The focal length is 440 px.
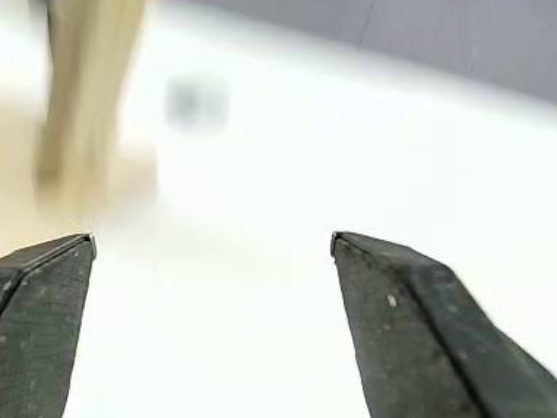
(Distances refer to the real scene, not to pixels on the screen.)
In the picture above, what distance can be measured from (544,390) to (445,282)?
0.019m

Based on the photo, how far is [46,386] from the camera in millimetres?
70

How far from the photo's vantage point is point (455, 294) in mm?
70

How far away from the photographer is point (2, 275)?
0.065 m

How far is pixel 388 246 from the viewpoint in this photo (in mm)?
89

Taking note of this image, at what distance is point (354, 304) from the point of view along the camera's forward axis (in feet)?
0.302

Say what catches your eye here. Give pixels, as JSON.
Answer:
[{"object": "legs", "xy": [97, 16]}]

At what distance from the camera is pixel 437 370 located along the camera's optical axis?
0.205ft

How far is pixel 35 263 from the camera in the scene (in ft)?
0.230

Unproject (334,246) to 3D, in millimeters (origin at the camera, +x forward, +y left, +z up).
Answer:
(107, -13, -9)

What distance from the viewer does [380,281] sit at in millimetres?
79

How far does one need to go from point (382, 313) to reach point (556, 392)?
0.025m

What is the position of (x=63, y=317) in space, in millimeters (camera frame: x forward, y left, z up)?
(80, 41, -21)

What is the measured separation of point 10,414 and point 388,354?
0.058 m
